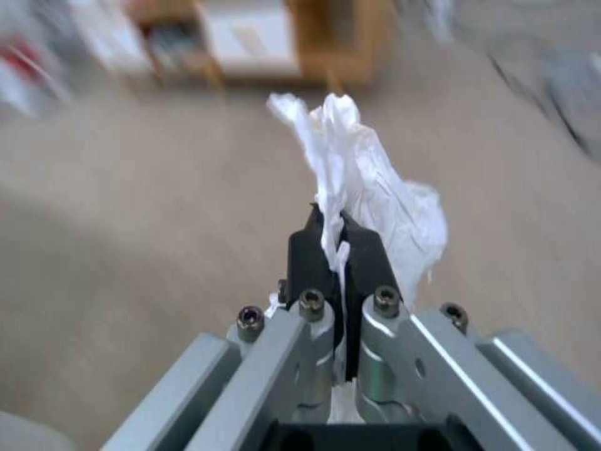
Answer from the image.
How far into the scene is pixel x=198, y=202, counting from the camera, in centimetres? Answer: 105.6 centimetres
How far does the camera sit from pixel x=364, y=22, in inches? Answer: 37.7 inches
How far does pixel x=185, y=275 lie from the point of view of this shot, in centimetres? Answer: 82.6 centimetres
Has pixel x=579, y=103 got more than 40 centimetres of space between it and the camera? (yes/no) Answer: Yes
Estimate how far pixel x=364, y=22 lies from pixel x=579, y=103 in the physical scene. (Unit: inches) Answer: 28.6 inches
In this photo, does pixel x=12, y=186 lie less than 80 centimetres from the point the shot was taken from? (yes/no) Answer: No
